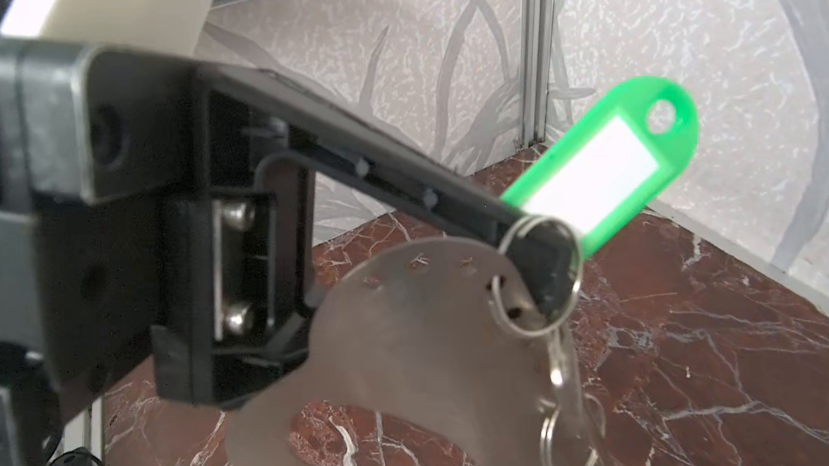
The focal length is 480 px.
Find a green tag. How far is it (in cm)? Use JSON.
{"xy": [609, 164], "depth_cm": 9.7}
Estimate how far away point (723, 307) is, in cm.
49.3
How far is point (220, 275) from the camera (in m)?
0.092
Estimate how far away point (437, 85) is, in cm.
71.9
